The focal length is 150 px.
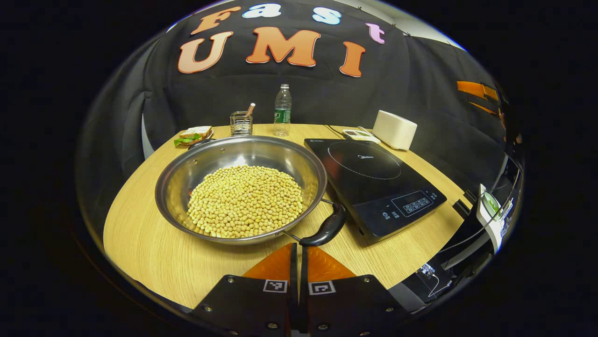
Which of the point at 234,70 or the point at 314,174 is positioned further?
the point at 234,70

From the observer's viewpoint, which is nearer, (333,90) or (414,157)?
(414,157)

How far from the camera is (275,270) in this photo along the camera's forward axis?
90 mm

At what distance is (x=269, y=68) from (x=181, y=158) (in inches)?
27.54

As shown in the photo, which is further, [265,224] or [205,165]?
[205,165]

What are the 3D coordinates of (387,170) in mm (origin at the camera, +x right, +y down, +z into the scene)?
(222, 0, 325)

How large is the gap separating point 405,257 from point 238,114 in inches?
27.15

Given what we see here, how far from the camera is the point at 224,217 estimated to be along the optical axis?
199 mm

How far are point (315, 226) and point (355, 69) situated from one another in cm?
95.3

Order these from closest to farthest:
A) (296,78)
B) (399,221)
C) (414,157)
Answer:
(399,221), (414,157), (296,78)

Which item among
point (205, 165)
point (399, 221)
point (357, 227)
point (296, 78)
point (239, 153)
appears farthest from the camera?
point (296, 78)

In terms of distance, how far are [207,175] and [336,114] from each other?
817 mm

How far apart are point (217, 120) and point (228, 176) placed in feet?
2.134

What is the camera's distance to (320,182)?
214mm

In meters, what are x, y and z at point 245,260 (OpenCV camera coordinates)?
(-0.074, 0.142, 0.163)

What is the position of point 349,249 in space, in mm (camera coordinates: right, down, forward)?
(80, 139, 194)

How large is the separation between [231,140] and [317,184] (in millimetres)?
231

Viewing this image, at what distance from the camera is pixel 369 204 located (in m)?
0.221

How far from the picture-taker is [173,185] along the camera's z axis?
0.200m

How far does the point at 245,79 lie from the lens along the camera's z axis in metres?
0.621

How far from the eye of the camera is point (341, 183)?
0.266 meters

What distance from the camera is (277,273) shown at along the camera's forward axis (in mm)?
86

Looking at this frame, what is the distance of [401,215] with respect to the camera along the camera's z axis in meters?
0.197
